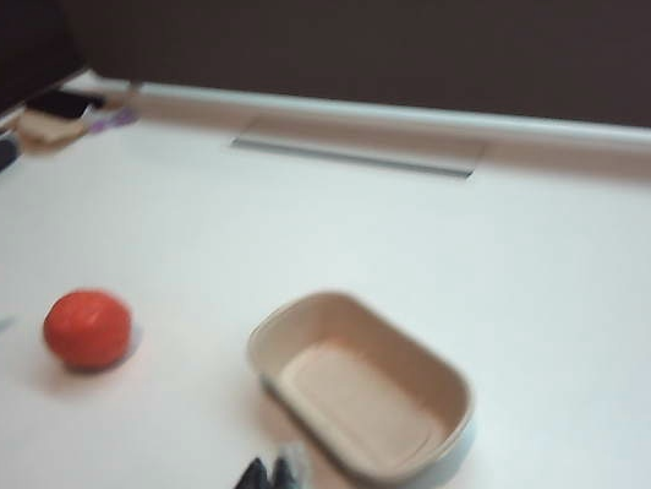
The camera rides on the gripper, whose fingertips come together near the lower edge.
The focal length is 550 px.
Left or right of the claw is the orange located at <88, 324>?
left
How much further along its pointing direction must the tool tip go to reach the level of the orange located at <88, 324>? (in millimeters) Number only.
321
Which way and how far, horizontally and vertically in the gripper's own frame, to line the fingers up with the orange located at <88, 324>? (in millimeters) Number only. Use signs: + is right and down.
[-207, 230]
